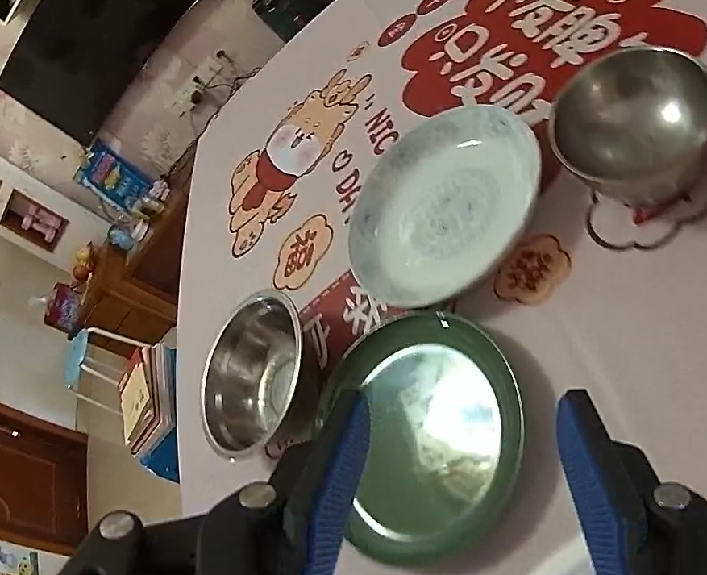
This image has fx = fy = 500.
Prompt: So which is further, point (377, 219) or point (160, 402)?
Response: Point (160, 402).

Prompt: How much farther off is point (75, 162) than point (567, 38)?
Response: Roughly 182.0 centimeters.

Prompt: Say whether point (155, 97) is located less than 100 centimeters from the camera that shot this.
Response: Nope.

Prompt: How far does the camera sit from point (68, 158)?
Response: Roughly 217.1 centimeters.

